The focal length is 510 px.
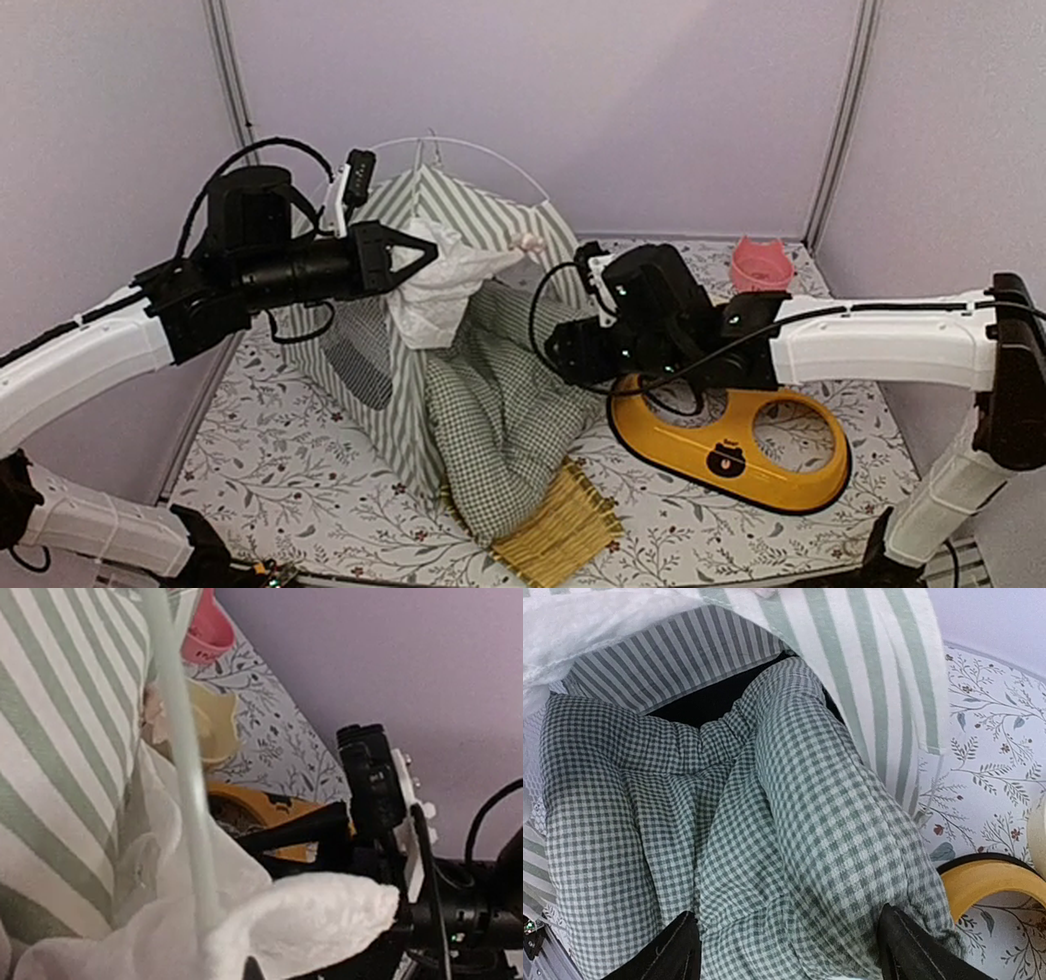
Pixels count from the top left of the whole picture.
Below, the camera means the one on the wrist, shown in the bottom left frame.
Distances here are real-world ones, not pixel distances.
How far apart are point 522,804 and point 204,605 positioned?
0.580 meters

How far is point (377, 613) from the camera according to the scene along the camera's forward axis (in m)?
0.768

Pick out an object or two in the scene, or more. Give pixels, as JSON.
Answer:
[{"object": "thin white pole", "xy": [163, 649]}]

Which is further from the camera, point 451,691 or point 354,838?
point 451,691

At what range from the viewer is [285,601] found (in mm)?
849

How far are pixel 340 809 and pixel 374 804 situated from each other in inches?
3.00

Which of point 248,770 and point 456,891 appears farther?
point 248,770

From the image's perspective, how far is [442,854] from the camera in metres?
0.811

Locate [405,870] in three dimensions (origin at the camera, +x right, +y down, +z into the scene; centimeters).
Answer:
(7.3, 4.5, 25.5)

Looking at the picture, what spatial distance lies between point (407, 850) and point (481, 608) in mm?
575

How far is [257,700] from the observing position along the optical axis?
772mm

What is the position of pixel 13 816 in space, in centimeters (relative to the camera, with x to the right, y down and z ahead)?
(-5.1, 0.8, 9.7)

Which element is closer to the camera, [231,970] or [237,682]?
[231,970]

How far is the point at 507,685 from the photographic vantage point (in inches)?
27.13

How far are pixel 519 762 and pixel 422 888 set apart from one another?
0.554 metres

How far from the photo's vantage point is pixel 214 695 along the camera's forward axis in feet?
2.065

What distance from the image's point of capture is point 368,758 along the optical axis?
0.231 metres

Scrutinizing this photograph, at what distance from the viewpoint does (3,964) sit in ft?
0.303
